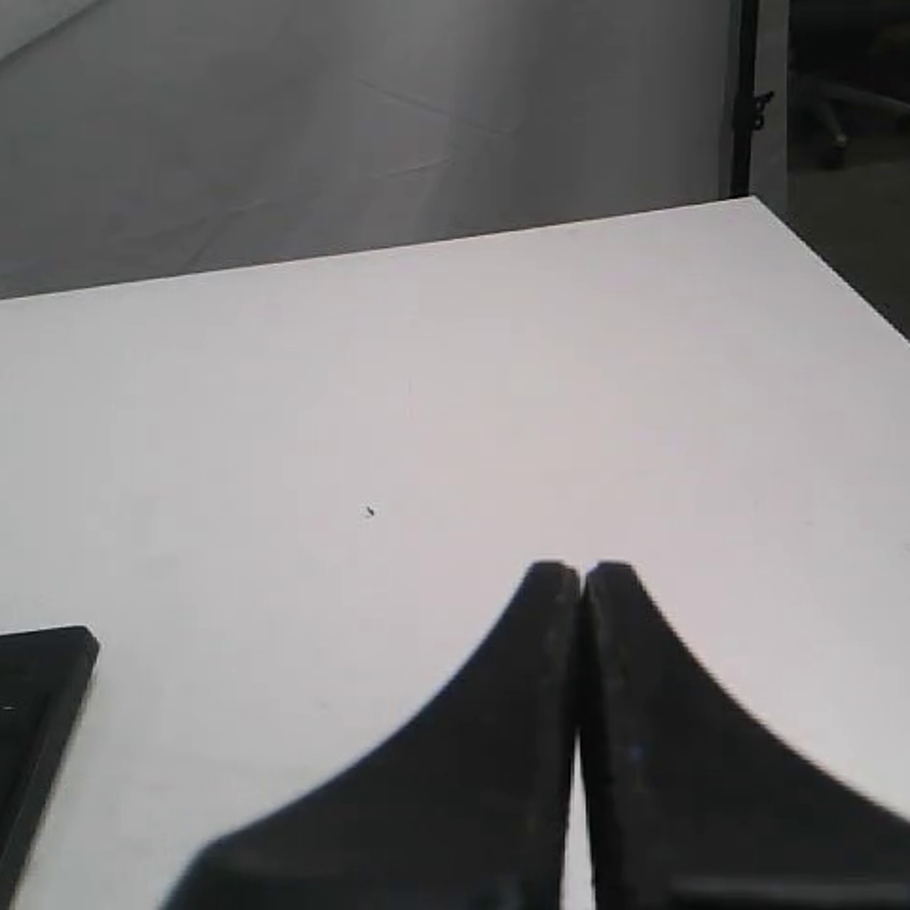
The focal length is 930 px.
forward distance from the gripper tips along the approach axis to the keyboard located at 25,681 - 18.5 cm
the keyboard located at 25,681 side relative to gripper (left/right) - Left
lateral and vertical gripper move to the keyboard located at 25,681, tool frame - 19.4 cm to the left, 13.3 cm down
